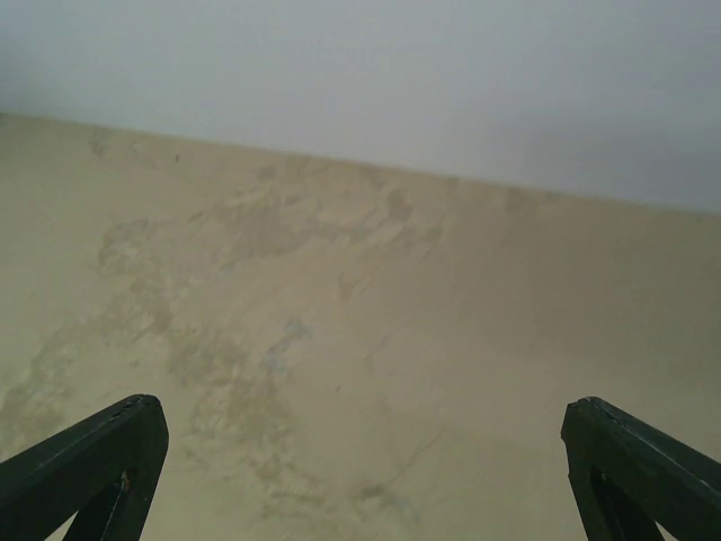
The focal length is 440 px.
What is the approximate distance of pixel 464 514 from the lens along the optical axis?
0.305m

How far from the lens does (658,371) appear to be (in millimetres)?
343

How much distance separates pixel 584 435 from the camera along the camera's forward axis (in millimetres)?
86

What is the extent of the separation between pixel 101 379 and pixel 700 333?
522 millimetres

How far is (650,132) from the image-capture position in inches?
15.06

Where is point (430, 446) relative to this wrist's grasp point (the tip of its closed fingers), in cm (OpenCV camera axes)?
(5.3, 10.2, 23.8)

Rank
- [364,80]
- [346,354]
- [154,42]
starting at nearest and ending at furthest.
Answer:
[346,354] → [364,80] → [154,42]

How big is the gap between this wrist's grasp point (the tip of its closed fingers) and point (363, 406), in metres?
0.275

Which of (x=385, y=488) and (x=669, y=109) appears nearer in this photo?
(x=385, y=488)

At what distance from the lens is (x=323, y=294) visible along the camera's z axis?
428 millimetres

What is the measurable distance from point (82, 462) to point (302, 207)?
44.3 centimetres

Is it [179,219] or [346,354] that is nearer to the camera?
[346,354]

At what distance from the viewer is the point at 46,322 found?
1.485 ft

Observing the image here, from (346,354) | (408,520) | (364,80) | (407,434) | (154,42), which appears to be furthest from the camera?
(154,42)

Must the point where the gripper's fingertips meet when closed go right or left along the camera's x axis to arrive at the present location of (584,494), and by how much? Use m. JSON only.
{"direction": "right", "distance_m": 0.044}

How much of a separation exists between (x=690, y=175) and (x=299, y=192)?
39.2cm

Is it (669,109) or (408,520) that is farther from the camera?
(669,109)

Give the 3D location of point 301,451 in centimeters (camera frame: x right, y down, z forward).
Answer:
(-4.6, 14.3, 34.4)

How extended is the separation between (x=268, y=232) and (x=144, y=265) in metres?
0.141

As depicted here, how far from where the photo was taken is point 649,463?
0.067m

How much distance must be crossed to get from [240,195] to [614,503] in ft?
1.647

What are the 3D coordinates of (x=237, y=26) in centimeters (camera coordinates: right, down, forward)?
(-12.5, -24.4, 44.2)

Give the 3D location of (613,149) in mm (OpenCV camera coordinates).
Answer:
(235, -111, 407)

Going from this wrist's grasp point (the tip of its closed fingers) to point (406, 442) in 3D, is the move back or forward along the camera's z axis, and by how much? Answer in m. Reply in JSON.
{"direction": "forward", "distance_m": 0.242}

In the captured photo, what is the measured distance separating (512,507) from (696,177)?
33.6cm

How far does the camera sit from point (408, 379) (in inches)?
14.45

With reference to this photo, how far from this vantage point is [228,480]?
339 millimetres
